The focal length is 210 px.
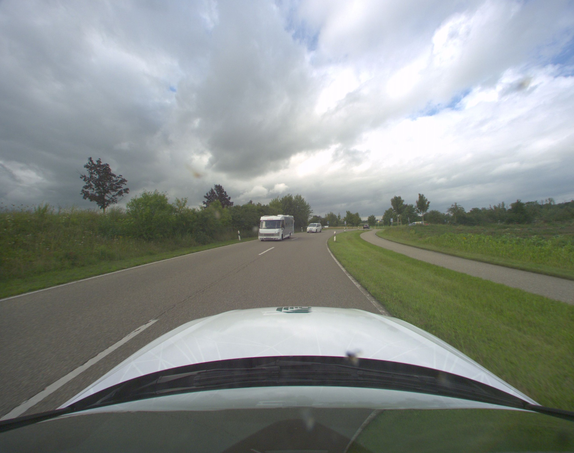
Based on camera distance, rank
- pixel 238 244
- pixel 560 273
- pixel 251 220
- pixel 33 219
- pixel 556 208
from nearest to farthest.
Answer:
pixel 560 273
pixel 33 219
pixel 238 244
pixel 251 220
pixel 556 208

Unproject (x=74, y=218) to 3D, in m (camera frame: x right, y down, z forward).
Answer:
(-11.26, -0.33, 11.14)

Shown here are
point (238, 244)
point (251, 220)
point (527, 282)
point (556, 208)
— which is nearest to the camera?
point (527, 282)

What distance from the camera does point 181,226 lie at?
1752 cm

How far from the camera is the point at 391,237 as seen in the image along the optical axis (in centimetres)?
2407

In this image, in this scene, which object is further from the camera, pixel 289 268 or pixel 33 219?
pixel 33 219

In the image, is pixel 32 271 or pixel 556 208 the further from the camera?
pixel 556 208

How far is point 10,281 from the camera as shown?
19.8ft

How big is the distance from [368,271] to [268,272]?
3.24 m

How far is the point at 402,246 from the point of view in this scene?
639 inches

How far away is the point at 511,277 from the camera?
6.32m

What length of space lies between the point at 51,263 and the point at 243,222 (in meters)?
21.4

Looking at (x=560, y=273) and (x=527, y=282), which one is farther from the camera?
(x=560, y=273)

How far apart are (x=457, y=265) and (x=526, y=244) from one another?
6.17m

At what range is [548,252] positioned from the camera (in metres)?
9.02

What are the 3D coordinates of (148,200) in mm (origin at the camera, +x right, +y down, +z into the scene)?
(-9161, -1588, 13789)

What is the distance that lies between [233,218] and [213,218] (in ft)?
14.9

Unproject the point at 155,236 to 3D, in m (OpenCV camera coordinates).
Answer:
(-9.11, 0.72, 14.45)

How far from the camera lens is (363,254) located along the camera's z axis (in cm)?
1128

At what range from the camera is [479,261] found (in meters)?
9.31

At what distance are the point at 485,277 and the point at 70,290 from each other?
11157mm

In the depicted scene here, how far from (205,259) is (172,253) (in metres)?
3.73

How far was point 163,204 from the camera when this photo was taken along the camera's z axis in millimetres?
13767
